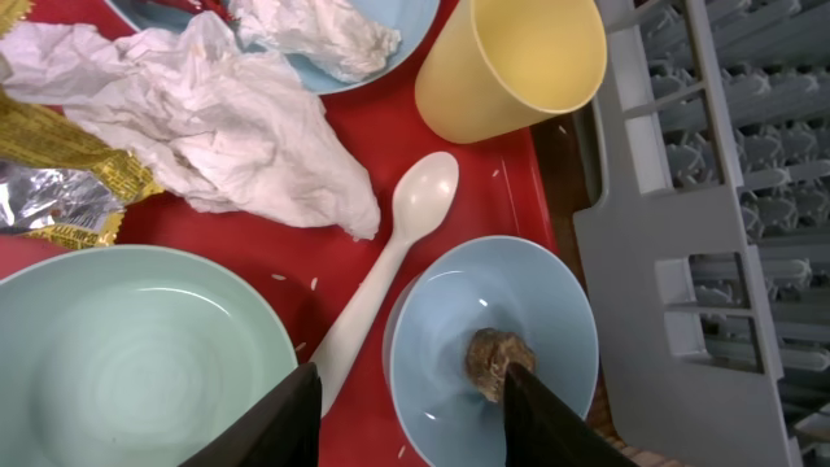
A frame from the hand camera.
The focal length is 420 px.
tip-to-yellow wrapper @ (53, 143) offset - Left: 150 mm; up: 30 mm; forward: 101 mm
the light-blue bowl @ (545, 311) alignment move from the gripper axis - Right: 75 mm; down: 75 mm
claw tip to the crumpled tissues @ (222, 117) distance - 142 mm
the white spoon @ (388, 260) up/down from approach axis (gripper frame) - Down: 38 mm
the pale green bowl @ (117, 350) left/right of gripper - Left
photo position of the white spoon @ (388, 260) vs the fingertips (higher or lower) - Higher
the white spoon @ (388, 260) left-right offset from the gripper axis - Left: 14 mm
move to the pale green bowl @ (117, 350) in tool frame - Left: 127 mm; down: 51 mm; forward: 67 mm
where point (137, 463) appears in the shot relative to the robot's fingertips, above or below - Below
